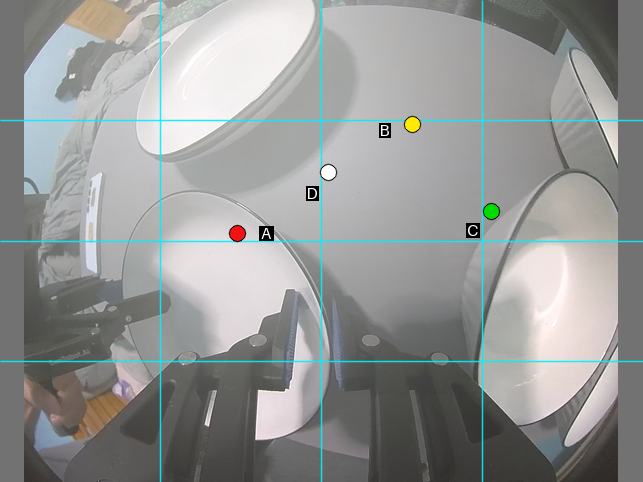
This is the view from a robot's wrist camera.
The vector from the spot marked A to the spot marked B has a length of 14.6 cm.
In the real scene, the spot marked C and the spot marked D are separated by 12.1 cm, point to point.
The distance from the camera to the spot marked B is 13.7 cm.
